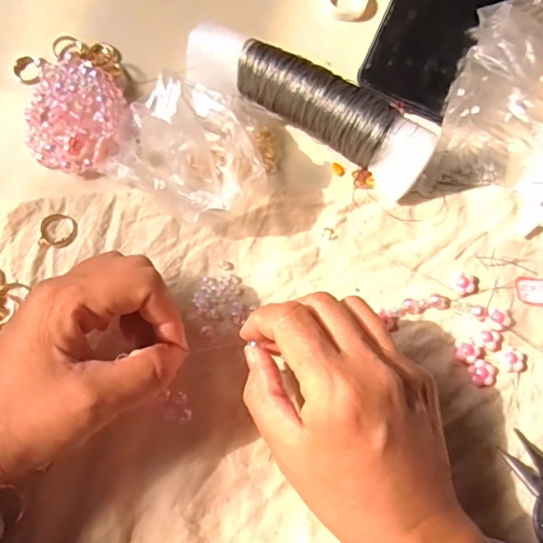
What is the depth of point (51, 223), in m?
0.34
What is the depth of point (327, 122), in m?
0.33
